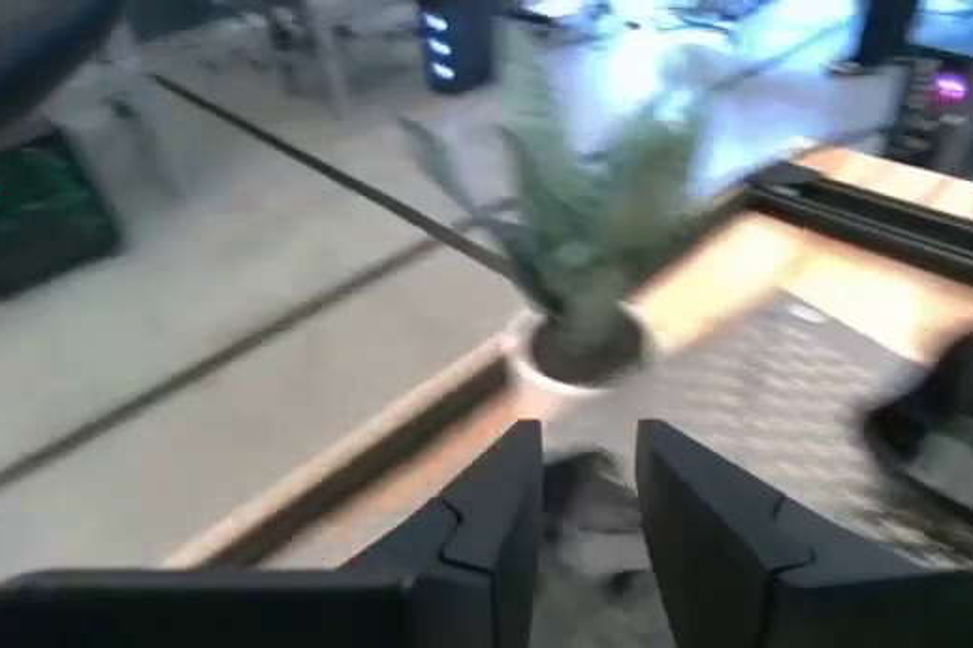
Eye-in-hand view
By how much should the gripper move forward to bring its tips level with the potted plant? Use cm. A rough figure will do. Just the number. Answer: 19
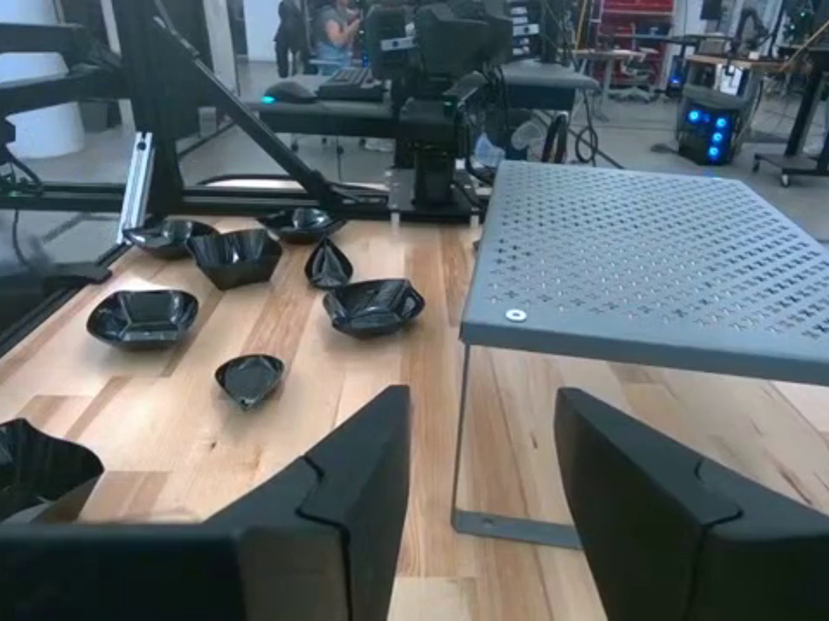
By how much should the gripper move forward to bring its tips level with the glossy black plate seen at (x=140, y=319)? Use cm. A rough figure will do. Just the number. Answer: 34
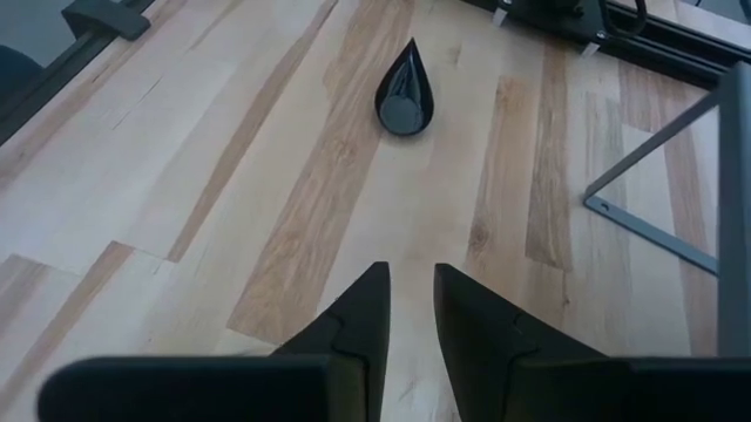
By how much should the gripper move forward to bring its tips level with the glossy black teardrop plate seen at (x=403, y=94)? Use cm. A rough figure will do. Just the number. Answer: 24
